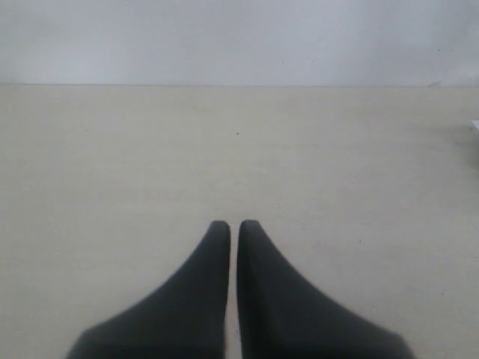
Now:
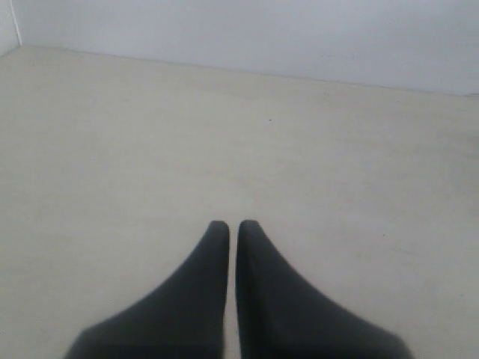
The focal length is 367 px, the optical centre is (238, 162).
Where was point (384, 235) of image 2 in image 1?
[360, 243]
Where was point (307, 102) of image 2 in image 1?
[273, 112]
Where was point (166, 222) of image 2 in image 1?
[137, 259]
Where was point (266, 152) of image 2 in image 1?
[235, 170]
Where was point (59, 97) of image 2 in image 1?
[16, 136]
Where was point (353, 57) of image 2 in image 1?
[313, 62]
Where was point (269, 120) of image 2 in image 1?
[237, 135]
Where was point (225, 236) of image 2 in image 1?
on the gripper
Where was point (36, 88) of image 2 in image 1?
out of view
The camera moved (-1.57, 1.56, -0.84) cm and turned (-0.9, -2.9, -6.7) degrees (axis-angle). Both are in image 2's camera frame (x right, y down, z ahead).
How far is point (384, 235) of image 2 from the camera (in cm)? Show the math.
Match in image 1: (360, 243)
Lens distortion: small
Corrected for the turn = (360, 243) rotated by (0.9, 2.9, 6.7) degrees = (370, 253)
Parallax in y = 253 - 235 = 18 px
Pixels from centre = 253 - 162 = 91 px
Depth = (focal length · move down - pixels from centre · move ahead) / parallax = (367 · 1.56 - 91 · (-0.84)) / 18 = (572.52 - (-76.44)) / 18 = 648.96 / 18 = 36.1 cm
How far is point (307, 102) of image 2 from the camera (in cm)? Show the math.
Match in image 1: (273, 112)
Lens distortion: small
Corrected for the turn = (273, 112) rotated by (0.9, 2.9, 6.7) degrees = (298, 111)
Parallax in x = 298 - 307 = -9 px, too small to triangulate
Estimated depth ≈ 58.8 cm
